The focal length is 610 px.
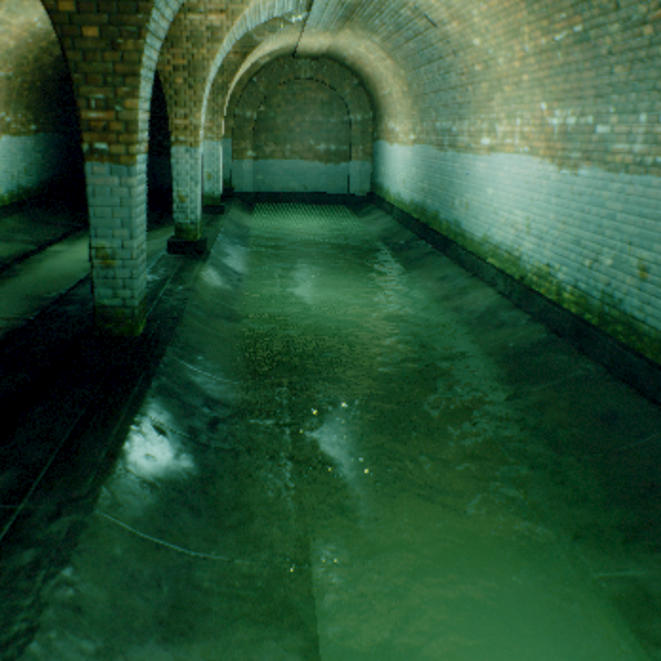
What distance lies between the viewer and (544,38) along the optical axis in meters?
7.00

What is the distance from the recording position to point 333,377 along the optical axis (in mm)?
6763

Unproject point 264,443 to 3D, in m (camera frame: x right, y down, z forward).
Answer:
(-0.56, 0.90, 5.00)

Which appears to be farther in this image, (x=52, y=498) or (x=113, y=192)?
(x=113, y=192)

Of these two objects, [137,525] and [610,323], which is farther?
[610,323]

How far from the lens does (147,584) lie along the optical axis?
10.6ft

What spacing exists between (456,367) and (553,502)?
2.47m

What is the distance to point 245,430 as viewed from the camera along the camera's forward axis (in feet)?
16.9

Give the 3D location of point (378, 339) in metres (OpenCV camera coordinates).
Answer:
(0.59, 0.08, 8.07)

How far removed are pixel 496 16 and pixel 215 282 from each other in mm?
5221

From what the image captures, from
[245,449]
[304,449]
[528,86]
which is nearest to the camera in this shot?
[245,449]

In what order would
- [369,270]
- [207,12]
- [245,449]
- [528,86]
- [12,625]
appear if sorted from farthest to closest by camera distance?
[369,270]
[207,12]
[528,86]
[245,449]
[12,625]

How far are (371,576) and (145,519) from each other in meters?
1.41

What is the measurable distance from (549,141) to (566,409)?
136 inches

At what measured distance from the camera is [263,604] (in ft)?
11.1

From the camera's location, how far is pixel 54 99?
15786 millimetres

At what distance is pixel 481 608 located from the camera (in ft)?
12.2

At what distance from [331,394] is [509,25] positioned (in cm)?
512

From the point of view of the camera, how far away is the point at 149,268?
357 inches

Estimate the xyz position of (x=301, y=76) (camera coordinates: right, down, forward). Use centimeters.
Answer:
(-98, -803, 1859)

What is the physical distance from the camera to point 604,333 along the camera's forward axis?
6.45 m

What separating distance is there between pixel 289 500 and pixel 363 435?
4.55 ft
